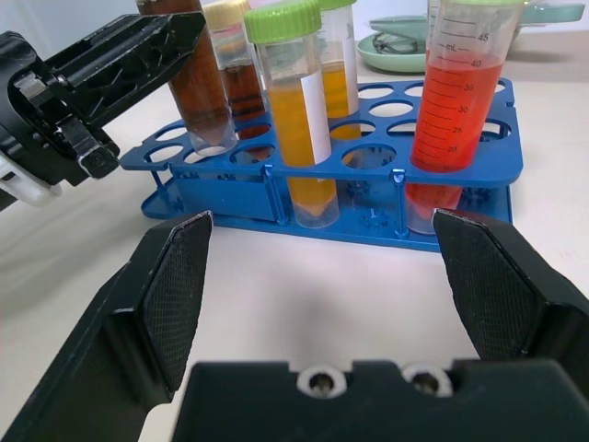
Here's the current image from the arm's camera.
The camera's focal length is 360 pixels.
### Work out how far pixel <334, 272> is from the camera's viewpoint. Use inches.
About 7.5 in from the camera.

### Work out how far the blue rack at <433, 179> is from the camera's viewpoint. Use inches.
About 6.5 in from the camera.

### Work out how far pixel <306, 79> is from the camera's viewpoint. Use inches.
About 6.5 in from the camera.

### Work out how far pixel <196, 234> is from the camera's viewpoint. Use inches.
About 3.5 in from the camera.

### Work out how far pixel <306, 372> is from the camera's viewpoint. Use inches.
About 2.0 in from the camera.

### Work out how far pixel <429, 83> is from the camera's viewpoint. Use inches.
About 6.0 in from the camera.

